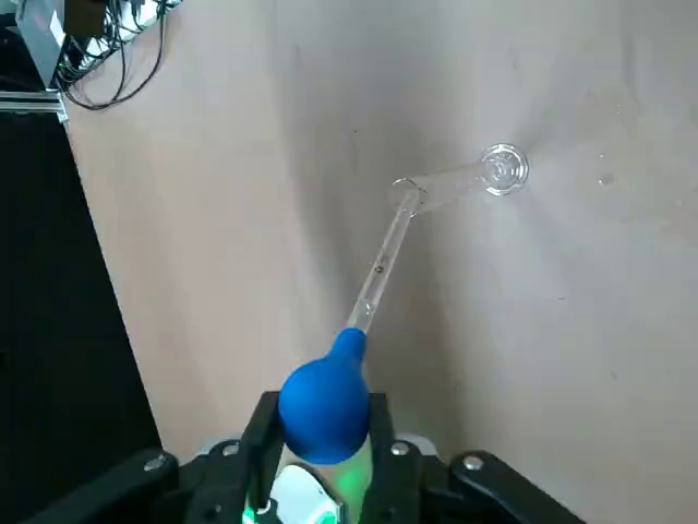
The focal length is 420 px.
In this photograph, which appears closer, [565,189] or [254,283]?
[565,189]

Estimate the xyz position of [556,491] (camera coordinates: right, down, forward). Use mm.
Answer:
(281, 310, 569)

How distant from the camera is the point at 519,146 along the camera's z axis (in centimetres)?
48.4

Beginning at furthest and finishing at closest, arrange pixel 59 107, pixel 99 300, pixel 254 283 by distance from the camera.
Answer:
pixel 99 300
pixel 59 107
pixel 254 283

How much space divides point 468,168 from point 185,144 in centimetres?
60.0

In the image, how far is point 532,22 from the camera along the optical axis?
17.43 inches

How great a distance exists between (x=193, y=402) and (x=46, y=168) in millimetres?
739

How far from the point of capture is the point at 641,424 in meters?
0.485

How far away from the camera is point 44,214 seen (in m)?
1.115

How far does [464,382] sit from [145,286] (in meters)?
0.880

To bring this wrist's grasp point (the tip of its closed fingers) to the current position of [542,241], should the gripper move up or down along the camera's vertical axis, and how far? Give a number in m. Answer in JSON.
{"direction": "up", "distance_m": 0.081}

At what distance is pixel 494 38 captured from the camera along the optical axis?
46.8cm

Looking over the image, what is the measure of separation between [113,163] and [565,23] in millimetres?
1019

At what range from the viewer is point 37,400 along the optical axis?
1.098 m

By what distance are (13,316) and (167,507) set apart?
126.1 centimetres

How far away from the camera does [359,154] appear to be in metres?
0.614

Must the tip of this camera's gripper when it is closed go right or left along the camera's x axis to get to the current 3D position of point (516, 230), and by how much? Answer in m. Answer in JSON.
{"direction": "right", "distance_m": 0.210}

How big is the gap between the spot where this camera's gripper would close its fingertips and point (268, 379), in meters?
0.783

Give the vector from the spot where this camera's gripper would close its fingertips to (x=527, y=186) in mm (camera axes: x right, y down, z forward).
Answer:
(215, -145, 335)

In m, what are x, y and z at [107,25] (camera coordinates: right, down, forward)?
(-0.505, -0.495, 0.869)

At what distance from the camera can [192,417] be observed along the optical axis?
1159 mm

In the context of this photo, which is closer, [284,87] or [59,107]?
[284,87]

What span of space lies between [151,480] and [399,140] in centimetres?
53.3

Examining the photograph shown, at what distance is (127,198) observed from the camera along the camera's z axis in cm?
105.2

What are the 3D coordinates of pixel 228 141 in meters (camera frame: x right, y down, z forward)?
(-0.224, -0.225, 0.775)

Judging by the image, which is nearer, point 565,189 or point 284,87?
point 565,189

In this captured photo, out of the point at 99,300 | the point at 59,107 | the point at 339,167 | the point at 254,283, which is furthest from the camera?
the point at 99,300
